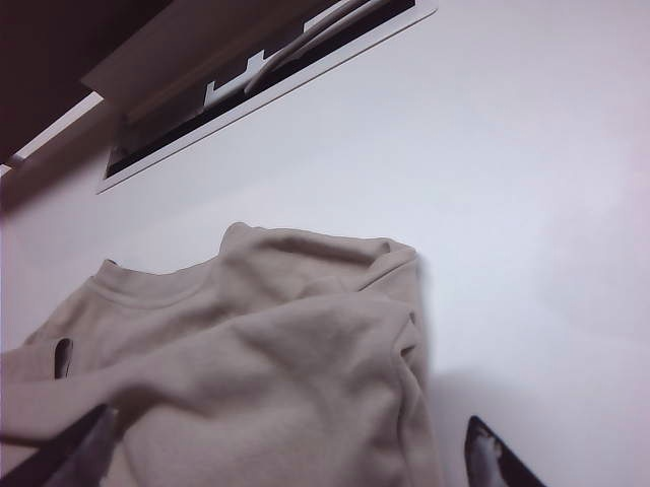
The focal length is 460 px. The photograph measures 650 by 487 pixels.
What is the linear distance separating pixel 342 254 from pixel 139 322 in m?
0.187

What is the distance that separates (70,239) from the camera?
501 millimetres

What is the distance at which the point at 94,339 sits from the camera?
0.376m

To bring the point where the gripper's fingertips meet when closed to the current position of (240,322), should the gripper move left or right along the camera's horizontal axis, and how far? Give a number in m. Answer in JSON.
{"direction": "left", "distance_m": 0.032}

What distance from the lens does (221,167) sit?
1.194 ft

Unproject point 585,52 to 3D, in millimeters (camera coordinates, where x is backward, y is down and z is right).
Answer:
(-208, -85, 114)

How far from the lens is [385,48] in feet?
0.959

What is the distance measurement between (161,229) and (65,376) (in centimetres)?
14.6

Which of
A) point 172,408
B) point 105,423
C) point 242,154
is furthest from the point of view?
point 242,154

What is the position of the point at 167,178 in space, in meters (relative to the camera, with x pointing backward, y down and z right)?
(-0.415, -0.057, -0.147)

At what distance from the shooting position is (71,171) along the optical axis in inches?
22.59

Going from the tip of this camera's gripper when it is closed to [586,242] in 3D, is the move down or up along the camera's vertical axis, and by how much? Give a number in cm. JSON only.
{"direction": "up", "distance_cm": 3.7}

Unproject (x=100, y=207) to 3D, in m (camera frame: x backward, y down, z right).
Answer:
(-0.483, -0.036, -0.240)

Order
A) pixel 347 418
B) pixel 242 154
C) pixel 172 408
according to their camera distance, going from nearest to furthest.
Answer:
pixel 347 418
pixel 172 408
pixel 242 154

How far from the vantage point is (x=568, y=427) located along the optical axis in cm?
16.3

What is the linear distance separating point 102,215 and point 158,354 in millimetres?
277

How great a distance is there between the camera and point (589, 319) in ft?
0.560

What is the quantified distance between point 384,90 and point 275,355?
0.175 metres

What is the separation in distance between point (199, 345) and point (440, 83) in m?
0.188

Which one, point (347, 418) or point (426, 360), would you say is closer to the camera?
point (347, 418)

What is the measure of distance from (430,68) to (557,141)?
0.302 ft

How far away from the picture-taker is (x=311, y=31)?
33.9 centimetres

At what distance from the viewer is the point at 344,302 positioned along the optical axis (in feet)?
0.519

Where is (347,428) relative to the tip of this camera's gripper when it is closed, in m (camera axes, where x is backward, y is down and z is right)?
(-0.054, 0.023, 0.014)

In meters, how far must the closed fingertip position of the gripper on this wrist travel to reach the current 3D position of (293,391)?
0.087

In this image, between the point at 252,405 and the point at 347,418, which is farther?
the point at 252,405

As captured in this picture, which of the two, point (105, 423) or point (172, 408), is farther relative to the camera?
point (172, 408)
